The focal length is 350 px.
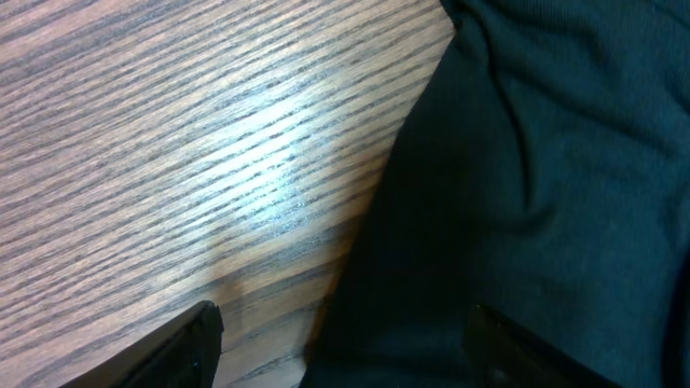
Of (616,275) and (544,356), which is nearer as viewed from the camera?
(544,356)

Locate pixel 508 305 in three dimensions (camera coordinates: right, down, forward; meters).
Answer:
(0.053, 0.036, 0.111)

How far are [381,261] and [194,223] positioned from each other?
0.195ft

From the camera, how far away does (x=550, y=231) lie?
0.11m

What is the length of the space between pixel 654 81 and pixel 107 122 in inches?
6.54

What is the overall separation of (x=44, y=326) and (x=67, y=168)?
0.168 feet

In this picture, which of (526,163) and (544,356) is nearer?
(544,356)

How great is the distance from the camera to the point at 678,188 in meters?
0.11

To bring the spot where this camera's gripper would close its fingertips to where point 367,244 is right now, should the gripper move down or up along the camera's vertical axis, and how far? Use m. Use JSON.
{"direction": "up", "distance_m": 0.019}

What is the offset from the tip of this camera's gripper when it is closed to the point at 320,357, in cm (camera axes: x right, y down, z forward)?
(-0.7, 1.8, 1.7)

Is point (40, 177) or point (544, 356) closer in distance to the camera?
point (544, 356)

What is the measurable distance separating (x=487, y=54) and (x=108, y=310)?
0.469 feet

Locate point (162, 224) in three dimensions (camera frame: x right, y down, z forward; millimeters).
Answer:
(-56, 10, 109)

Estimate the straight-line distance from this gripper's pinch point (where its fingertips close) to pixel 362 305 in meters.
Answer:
0.02

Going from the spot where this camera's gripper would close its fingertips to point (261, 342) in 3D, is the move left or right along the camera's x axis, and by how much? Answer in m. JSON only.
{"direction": "left", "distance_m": 0.026}

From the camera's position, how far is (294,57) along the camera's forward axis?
105mm

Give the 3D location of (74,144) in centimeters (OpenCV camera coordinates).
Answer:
(-8.2, -1.5, 10.7)

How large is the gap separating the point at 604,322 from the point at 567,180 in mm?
48

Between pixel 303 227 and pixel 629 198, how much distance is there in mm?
102

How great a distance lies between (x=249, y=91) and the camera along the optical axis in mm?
106

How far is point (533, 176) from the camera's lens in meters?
0.11

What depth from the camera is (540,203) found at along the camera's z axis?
10.9 centimetres

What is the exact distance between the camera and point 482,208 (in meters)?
0.11

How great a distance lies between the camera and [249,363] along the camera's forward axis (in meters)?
0.11

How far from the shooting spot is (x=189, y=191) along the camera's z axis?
0.11 meters
